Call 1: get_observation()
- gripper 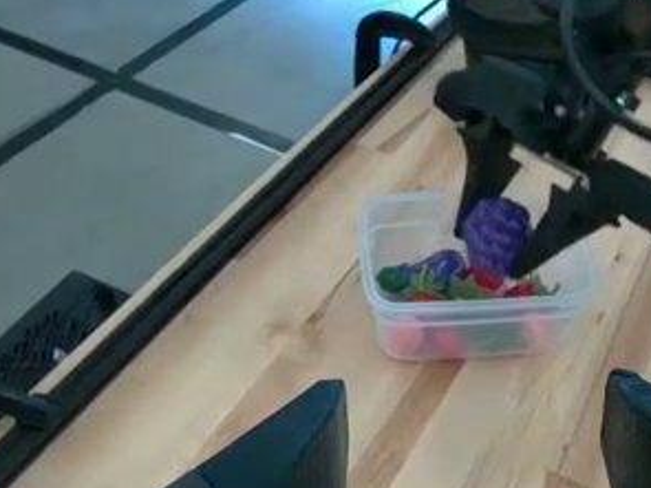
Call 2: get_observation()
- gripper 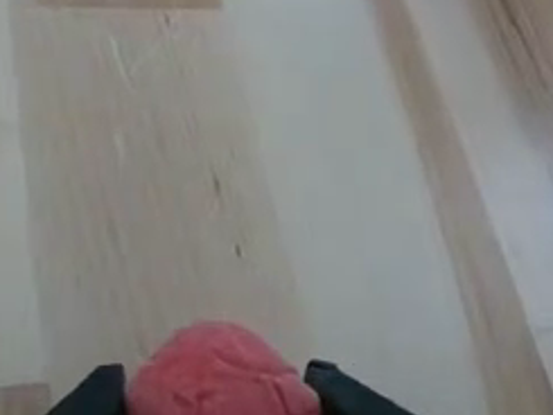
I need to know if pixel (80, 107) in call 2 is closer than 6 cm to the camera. Nope
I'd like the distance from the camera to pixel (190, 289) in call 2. The camera is 12.2 cm from pixel (190, 289) in call 2.
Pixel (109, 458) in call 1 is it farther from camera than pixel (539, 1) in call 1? Yep
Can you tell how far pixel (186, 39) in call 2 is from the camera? Roughly 14.8 cm.
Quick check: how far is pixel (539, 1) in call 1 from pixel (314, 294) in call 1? 30.6 cm
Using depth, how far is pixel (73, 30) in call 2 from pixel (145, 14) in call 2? Around 1.6 cm, point to point.
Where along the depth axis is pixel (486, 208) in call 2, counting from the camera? Its depth is about 15.3 cm.
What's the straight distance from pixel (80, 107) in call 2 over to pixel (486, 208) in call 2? ~8.1 cm
